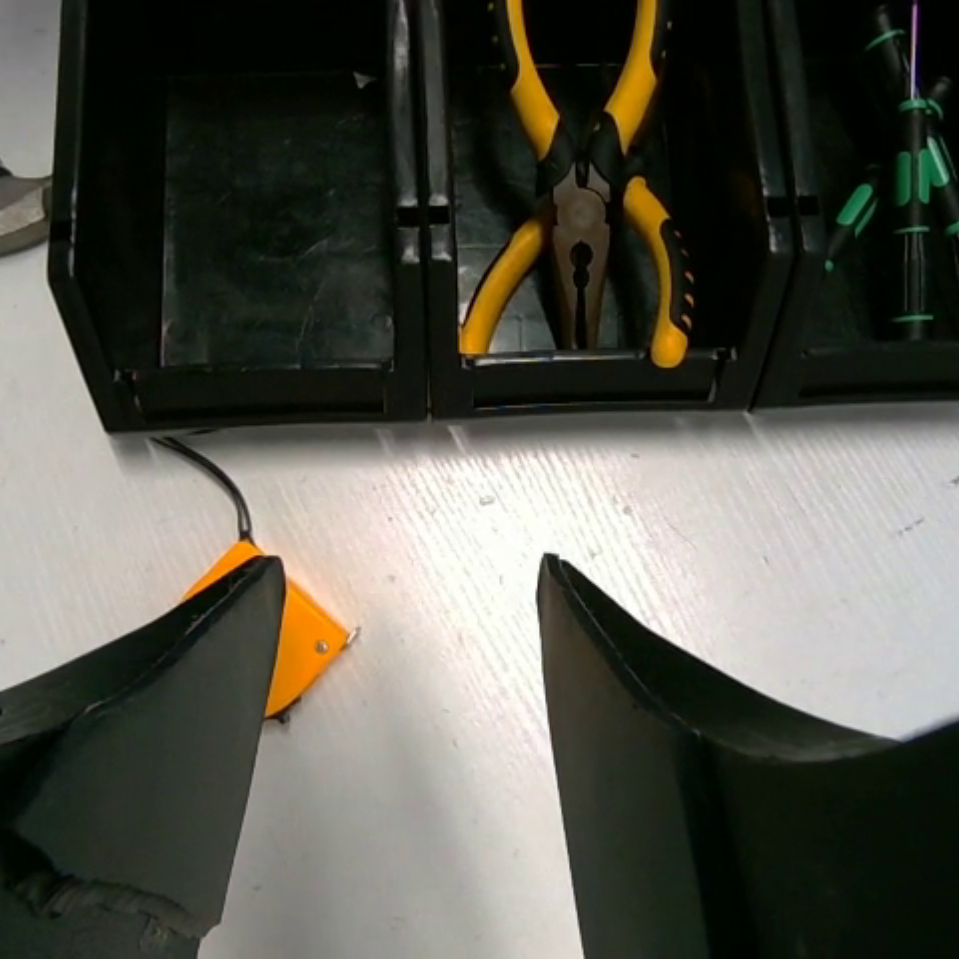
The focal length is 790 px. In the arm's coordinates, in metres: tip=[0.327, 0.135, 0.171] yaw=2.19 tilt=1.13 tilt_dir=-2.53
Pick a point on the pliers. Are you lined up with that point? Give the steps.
Pliers: at (586, 190)
Spot straight below the gripper: (413, 632)
Gap right in the picture ≈ 0.062 m
Gap up in the picture ≈ 0.159 m
Picture right, in the arm's axes = (cos(yaw), sin(yaw)) = (cos(2.19), sin(2.19)) = (-0.580, 0.814)
Picture up, in the arm's axes = (-sin(yaw), cos(yaw)) = (-0.814, -0.580)
Move = gap right * picture right + gap up * picture up = 0.062 * (-0.580, 0.814) + 0.159 * (-0.814, -0.580) = (-0.165, -0.042) m
Goal = tip + move = (0.327, 0.135) + (-0.165, -0.042) = (0.162, 0.093) m
Length of the move = sqrt((-0.165)^2 + (-0.042)^2) = 0.170 m
Lined up (within 0.02 m)? 0.170 >= 0.02, so no
